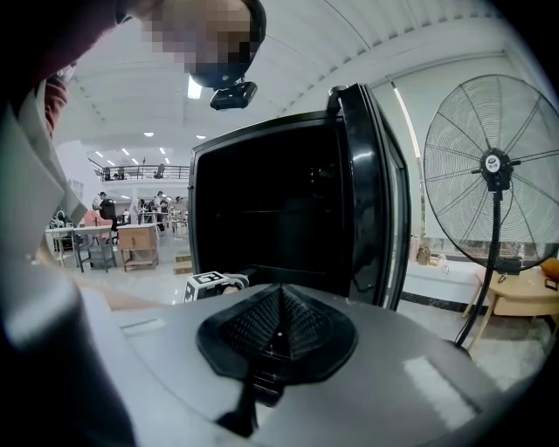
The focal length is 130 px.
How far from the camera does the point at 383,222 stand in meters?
0.140

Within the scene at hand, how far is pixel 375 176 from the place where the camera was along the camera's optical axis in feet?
0.455

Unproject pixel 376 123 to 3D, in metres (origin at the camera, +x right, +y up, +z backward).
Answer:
(0.123, 0.125, -0.125)

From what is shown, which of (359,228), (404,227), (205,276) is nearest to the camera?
(359,228)

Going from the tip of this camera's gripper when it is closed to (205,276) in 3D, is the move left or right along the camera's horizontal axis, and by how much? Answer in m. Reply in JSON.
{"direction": "left", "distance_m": 0.173}

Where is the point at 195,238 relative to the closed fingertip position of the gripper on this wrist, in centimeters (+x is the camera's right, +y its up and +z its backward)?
(-20.4, 0.7, -17.6)

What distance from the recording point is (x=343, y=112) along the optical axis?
0.499ft

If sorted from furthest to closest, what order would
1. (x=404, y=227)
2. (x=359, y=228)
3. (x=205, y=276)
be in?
(x=404, y=227), (x=205, y=276), (x=359, y=228)

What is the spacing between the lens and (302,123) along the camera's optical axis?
0.193 m

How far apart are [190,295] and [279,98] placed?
277.7 cm

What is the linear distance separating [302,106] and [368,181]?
8.303 ft

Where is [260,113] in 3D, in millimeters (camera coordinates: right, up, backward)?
(-432, 2122, -2191)

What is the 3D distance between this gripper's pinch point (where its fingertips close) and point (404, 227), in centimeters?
48.4

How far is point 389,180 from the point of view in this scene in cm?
13.0

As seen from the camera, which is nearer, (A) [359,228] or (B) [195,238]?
(A) [359,228]

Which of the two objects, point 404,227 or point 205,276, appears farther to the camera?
point 404,227

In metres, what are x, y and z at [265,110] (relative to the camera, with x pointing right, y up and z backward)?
(-0.316, 2.120, -2.098)

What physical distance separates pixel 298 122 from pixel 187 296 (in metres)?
0.436

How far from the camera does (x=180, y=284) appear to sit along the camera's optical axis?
1.357 meters

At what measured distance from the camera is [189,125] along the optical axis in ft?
7.013

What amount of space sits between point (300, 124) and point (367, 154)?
12.4cm

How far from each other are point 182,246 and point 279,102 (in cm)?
341.4

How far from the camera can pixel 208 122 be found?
2254 mm

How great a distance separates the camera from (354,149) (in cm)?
15.2

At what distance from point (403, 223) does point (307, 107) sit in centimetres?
234.6
